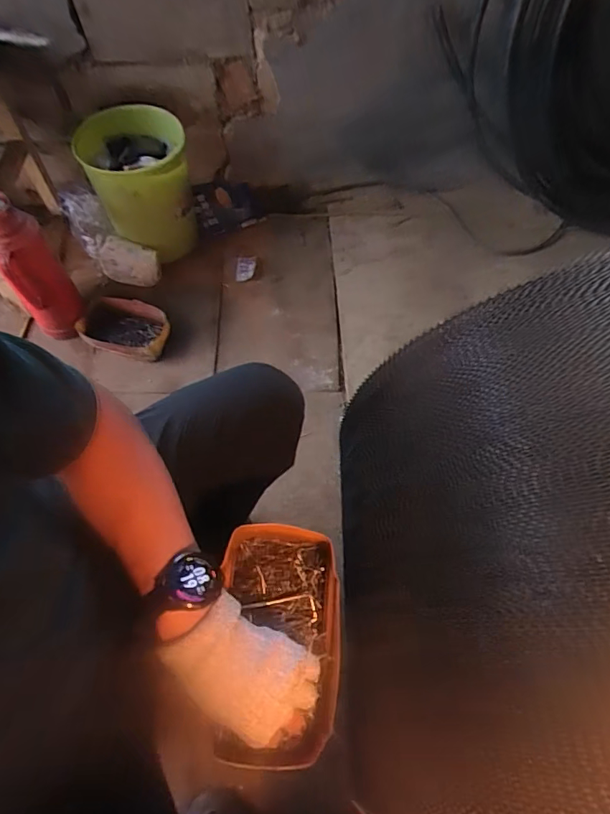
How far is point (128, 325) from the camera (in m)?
1.056
